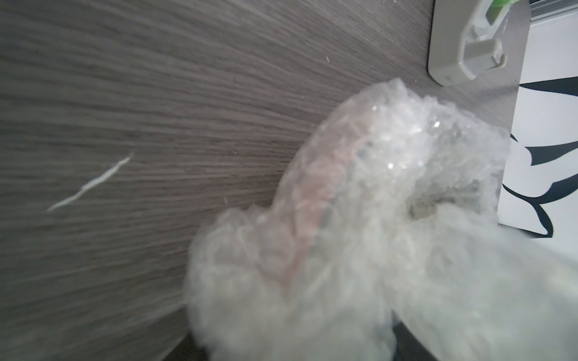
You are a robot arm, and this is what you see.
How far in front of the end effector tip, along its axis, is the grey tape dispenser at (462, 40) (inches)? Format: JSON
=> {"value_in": 4.8}
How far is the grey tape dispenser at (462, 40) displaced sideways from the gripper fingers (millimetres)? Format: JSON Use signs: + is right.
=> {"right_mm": 133}
